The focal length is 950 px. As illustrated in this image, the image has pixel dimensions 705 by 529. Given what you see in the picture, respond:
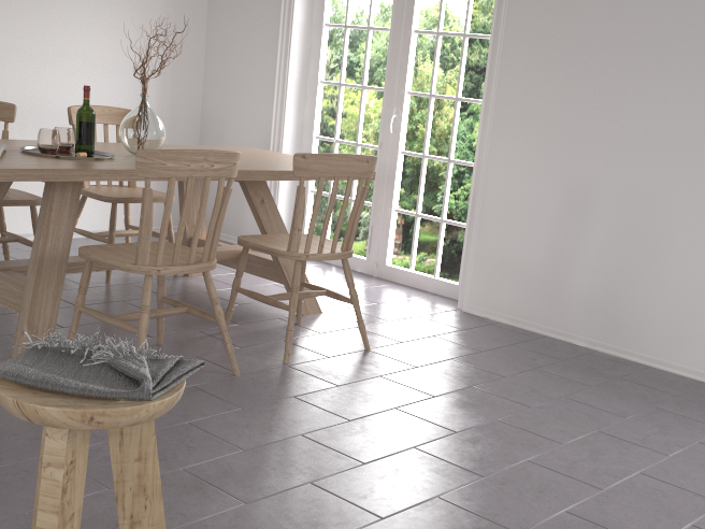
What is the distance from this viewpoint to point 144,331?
11.7ft

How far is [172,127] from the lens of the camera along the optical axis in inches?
265

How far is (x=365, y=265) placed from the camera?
6171 mm

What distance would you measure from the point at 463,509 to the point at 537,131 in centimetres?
268

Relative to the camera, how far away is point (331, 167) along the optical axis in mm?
4057

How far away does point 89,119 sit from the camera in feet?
14.1

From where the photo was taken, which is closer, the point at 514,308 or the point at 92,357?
the point at 92,357

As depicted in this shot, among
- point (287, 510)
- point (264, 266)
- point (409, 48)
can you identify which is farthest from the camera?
point (409, 48)

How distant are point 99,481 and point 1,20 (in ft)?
12.5

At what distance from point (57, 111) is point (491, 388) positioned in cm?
351

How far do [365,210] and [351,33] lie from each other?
43.9 inches

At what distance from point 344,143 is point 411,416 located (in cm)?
299

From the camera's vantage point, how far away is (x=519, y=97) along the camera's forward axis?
507 cm

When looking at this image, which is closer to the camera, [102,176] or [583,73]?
[102,176]

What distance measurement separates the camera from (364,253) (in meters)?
6.19

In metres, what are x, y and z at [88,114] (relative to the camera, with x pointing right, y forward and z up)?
(-1.15, 4.28, 0.65)

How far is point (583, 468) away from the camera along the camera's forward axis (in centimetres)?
323

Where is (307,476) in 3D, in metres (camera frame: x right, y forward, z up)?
(-0.14, 2.95, -0.66)

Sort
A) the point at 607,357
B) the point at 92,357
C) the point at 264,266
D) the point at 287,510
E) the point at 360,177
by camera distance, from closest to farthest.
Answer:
the point at 92,357
the point at 287,510
the point at 360,177
the point at 607,357
the point at 264,266

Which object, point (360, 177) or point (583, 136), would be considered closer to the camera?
point (360, 177)

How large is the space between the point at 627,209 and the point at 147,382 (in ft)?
10.4

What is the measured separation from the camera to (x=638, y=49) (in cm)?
459

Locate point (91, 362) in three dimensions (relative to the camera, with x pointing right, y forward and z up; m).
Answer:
(-0.63, 2.32, -0.24)
